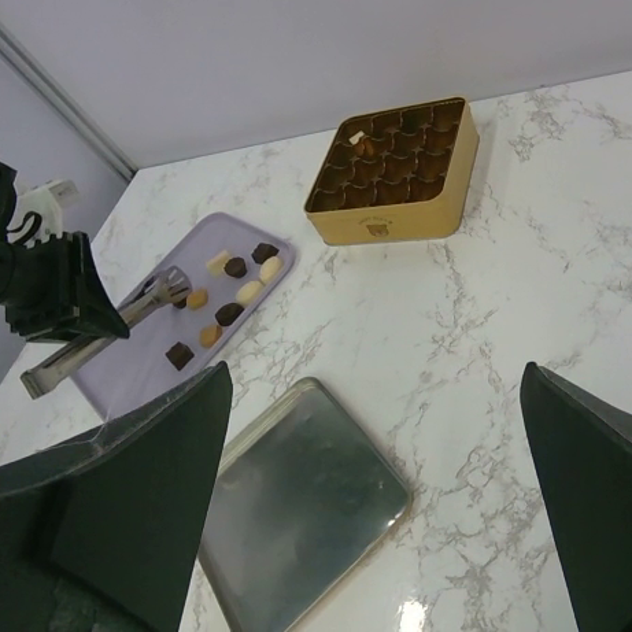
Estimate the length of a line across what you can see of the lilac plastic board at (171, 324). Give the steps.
Physical size: about 30.9 cm
Opposite edges: (97, 409), (256, 228)
Size in pixels = sqrt((256 - 97)^2 + (409 - 228)^2) = 241 px
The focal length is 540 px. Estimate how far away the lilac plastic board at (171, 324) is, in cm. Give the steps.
Depth = focal length * physical size / size in pixels = 540 * 30.9 / 241 = 69.2 cm
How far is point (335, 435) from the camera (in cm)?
51.0
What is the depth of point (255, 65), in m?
0.787
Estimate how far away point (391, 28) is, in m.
0.695
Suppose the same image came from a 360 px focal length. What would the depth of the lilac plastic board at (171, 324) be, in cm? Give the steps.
Depth = focal length * physical size / size in pixels = 360 * 30.9 / 241 = 46.2 cm
